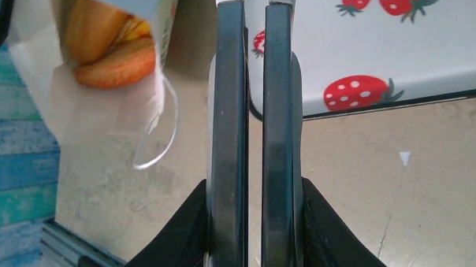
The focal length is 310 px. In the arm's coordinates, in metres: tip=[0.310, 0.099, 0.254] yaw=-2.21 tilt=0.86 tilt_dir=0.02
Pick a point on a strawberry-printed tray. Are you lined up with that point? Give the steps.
Strawberry-printed tray: pixel (398, 15)
Spot straight below the gripper: (406, 155)
Offset right in the image: about 0.005 m (as if seen from straight overhead; perspective puts the point's pixel left of the landing spot)
Offset up in the image: about 0.136 m
Image right, in the arm's axes = (cos(yaw), sin(yaw)) = (cos(-2.21), sin(-2.21)) = (-0.597, -0.803)
Image up, in the arm's axes = (-sin(yaw), cos(yaw)) = (0.803, -0.597)
Move = offset right * image right + offset up * image up = 0.005 * (-0.597, -0.803) + 0.136 * (0.803, -0.597) = (0.106, -0.085) m
New position = tip + move = (0.310, 0.099) + (0.106, -0.085) = (0.416, 0.014) m
Length of the move = sqrt(0.106^2 + (-0.085)^2) = 0.136 m
Lined up (within 0.02 m)? 0.136 >= 0.02, so no
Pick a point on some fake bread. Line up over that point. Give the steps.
Fake bread: pixel (128, 62)
Spot straight below the gripper: (406, 155)
Offset right in the image: about -0.313 m
Offset up in the image: about 0.118 m
Image right, in the arm's axes = (cos(yaw), sin(yaw)) = (cos(-2.21), sin(-2.21)) = (-0.597, -0.803)
Image up, in the arm's axes = (-sin(yaw), cos(yaw)) = (0.803, -0.597)
Move = offset right * image right + offset up * image up = -0.313 * (-0.597, -0.803) + 0.118 * (0.803, -0.597) = (0.282, 0.181) m
New position = tip + move = (0.310, 0.099) + (0.282, 0.181) = (0.592, 0.280) m
Length of the move = sqrt(0.282^2 + 0.181^2) = 0.335 m
Lined up before moving (within 0.02 m)? 0.335 >= 0.02, so no
